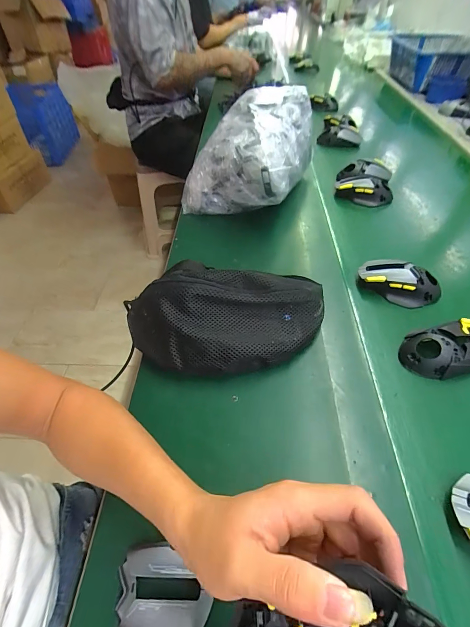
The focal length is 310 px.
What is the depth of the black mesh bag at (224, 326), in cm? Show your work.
Edge pixels: (124, 302), (319, 330)
Real size ≈ 25.9 cm
Size in the image = √((319 - 124)² + (330 - 302)²) = 197 px
Distance from the camera = focal length × real size / size in the image = 310 × 25.9 / 197 = 40.8 cm
